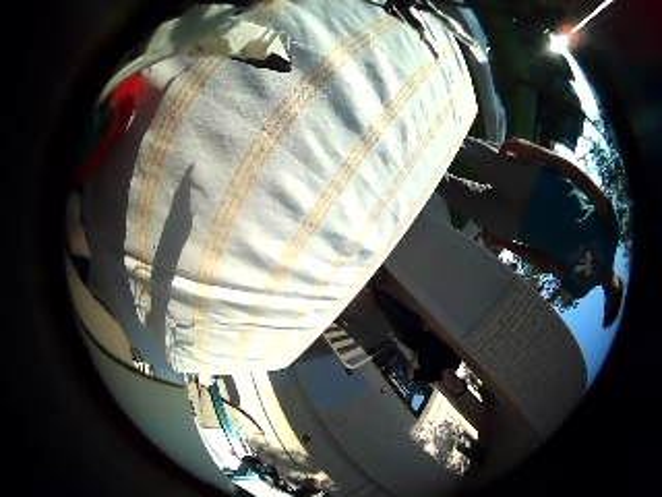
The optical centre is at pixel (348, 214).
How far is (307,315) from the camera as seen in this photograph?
0.687 feet

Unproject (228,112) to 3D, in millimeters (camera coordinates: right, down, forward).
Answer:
(-68, -68, 62)

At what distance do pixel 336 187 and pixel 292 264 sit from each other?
0.084 meters

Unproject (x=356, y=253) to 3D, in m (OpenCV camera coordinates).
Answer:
(0.014, 0.030, 0.193)

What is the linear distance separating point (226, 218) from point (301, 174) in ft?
0.205

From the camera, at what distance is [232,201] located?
9.1 cm

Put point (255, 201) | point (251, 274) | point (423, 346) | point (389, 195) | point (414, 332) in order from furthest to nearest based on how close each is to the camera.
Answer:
point (414, 332) → point (423, 346) → point (389, 195) → point (251, 274) → point (255, 201)

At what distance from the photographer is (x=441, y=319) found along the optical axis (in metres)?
1.187

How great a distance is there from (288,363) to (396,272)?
61.99 inches

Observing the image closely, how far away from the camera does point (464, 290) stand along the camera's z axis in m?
1.157

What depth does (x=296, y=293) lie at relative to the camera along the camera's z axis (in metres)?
0.172

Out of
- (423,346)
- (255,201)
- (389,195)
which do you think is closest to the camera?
(255,201)

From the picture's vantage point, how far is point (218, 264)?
103mm

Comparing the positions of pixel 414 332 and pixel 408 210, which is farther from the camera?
pixel 414 332

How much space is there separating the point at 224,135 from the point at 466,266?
5.676 ft

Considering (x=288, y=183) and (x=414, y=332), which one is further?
(x=414, y=332)

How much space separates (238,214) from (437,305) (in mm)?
1686

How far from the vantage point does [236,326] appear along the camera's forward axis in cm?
14.6

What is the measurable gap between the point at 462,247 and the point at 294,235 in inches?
66.63

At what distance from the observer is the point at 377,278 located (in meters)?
2.039

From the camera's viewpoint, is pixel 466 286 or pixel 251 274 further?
pixel 466 286

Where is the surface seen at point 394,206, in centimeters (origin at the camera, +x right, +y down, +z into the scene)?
(5.9, -2.9, 18.5)

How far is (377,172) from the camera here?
145 millimetres
